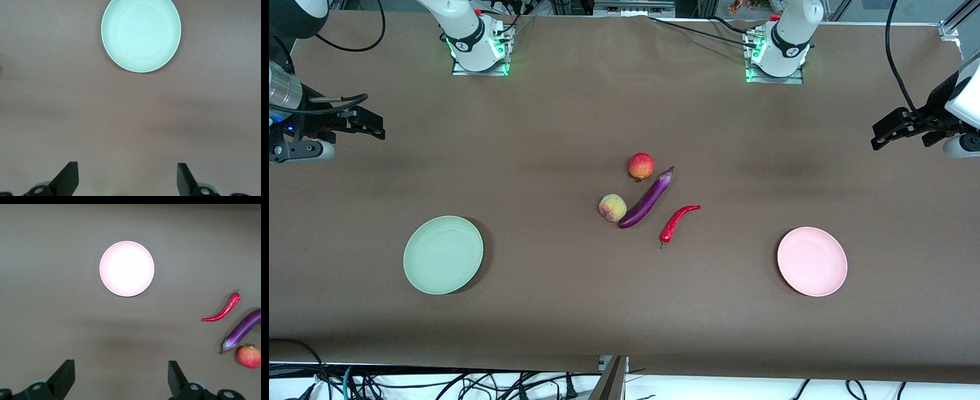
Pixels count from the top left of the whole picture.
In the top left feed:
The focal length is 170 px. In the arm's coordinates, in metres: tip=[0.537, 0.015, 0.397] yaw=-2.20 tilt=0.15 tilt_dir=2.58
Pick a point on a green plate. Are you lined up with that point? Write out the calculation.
Green plate: at (141, 34)
Going straight down, the gripper lands at: (134, 91)
Error right in the picture ≈ 0.022 m
Error up in the picture ≈ 0.171 m
Picture right, in the arm's axes = (cos(yaw), sin(yaw)) = (cos(-2.20), sin(-2.20)) = (-0.589, -0.808)
Picture up, in the arm's axes = (-sin(yaw), cos(yaw)) = (0.808, -0.589)
Move = error right × picture right + error up × picture up = 0.022 × (-0.589, -0.808) + 0.171 × (0.808, -0.589) = (0.125, -0.118) m
Target = tip + move = (0.537, 0.015) + (0.125, -0.118) = (0.662, -0.103) m
Distance to move = √(0.125² + (-0.118)²) = 0.172 m
Lined up (within 0.02 m)? 0.172 ≥ 0.02, so no
